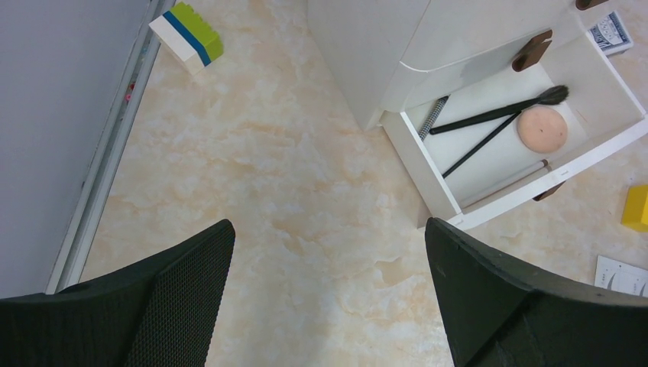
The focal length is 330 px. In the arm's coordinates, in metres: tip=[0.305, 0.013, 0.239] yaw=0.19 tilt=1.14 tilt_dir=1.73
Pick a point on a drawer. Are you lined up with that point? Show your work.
Drawer: pixel (505, 175)
Spot straight below the gripper: (314, 254)
Offset right in the image: about 0.225 m
Offset up in the image: about 0.093 m
Image right, in the arm's axes = (cos(yaw), sin(yaw)) = (cos(0.19), sin(0.19)) = (0.982, 0.189)
Image up, in the arm's axes = (-sin(yaw), cos(yaw)) = (-0.189, 0.982)
Move = offset right * image right + offset up * image up = 0.225 * (0.982, 0.189) + 0.093 * (-0.189, 0.982) = (0.203, 0.134) m
Target = tip + move = (0.305, 0.013) + (0.203, 0.134) = (0.508, 0.147) m
Length of the move = sqrt(0.203^2 + 0.134^2) = 0.243 m
Lined up (within 0.02 m)? 0.243 >= 0.02, so no
